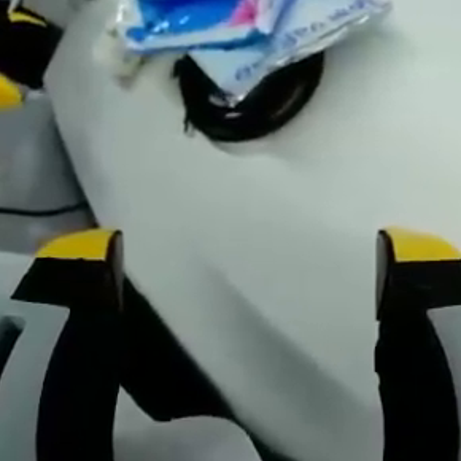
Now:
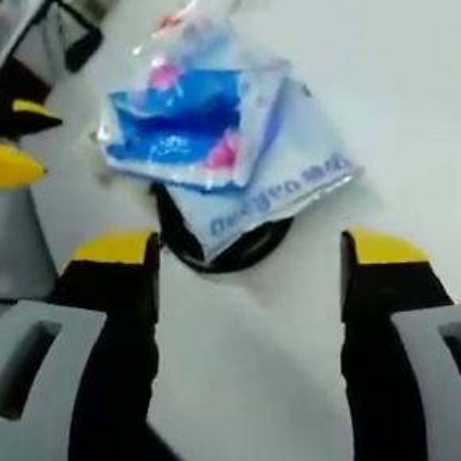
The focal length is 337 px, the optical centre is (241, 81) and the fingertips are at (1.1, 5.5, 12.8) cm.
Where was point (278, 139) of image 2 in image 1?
out of view
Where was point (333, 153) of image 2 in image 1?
out of view
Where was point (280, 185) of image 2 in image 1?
[306, 26]
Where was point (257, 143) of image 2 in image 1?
out of view
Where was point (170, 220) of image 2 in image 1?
[194, 96]
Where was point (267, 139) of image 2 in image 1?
out of view
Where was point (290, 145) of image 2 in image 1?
out of view
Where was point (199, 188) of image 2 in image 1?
[222, 45]
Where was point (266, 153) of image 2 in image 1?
[289, 6]
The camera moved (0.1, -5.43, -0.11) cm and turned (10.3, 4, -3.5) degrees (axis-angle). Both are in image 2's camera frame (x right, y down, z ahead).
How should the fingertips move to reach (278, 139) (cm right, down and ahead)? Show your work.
In image 1: out of view, so can't triangulate
Depth ≈ 22.7 cm
Right of the camera = (x − centre x) × depth ÷ focal length = (278 − 241) × 22.7 ÷ 337 = 2.5 cm
Down from the camera = (y − centre y) × depth ÷ focal length = (139 − 81) × 22.7 ÷ 337 = 3.9 cm
Offset = (right, down, depth) − fingertips = (2.5, 3.9, 22.7) − (1.1, 5.5, 12.8) = (1.4, -1.6, 9.9) cm
Between the fingers? no
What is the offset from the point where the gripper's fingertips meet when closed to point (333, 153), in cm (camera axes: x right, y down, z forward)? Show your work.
In image 1: out of view, so can't triangulate
Depth ≈ 19.4 cm
Right of the camera ≈ 5.5 cm
Down from the camera ≈ 4.3 cm
Offset = (right, down, depth) − fingertips = (5.5, 4.3, 19.4) − (1.1, 5.5, 12.8) = (4.4, -1.2, 6.6) cm
Between the fingers? no
